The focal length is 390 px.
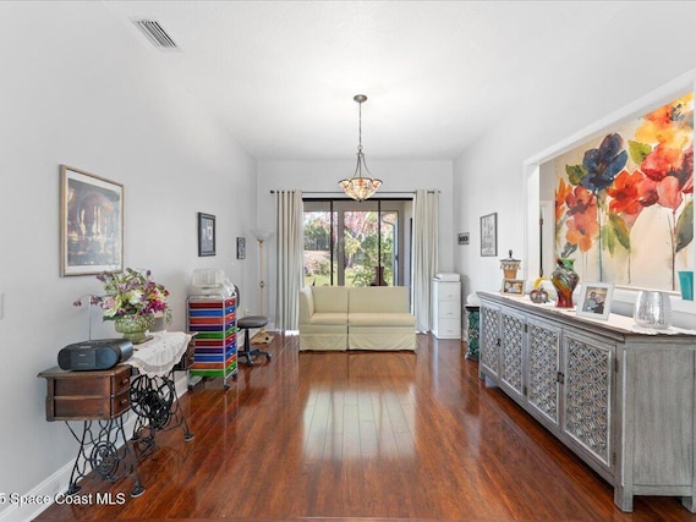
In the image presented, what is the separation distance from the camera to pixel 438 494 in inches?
87.1

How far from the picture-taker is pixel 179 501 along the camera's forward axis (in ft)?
7.14

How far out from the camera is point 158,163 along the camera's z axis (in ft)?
11.3

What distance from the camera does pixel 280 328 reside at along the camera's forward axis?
689 centimetres

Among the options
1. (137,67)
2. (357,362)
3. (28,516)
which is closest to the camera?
(28,516)

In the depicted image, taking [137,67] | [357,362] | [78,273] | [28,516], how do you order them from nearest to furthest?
[28,516] → [78,273] → [137,67] → [357,362]

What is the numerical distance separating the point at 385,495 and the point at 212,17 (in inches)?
132

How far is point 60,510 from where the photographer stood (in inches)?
84.0

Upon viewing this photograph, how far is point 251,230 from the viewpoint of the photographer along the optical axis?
6.24m

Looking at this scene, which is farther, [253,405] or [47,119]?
[253,405]

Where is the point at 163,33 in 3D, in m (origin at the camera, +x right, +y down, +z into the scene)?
(-1.42, -1.75, 3.00)

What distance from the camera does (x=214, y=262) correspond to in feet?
16.1

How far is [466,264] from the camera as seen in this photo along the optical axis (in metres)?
6.27

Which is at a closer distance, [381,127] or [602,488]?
[602,488]

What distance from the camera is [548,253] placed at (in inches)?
170

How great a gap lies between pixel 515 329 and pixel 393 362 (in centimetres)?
197

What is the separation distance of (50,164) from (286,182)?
490 cm

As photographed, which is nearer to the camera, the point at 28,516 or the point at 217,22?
the point at 28,516

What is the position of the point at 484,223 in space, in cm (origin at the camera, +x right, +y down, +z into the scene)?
(192, -53, 541)

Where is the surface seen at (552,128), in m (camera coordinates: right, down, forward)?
(1.90, -1.23, 3.60)

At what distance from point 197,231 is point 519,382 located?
3.56m

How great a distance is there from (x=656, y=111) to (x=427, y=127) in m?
2.74

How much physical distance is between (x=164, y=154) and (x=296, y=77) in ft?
4.69
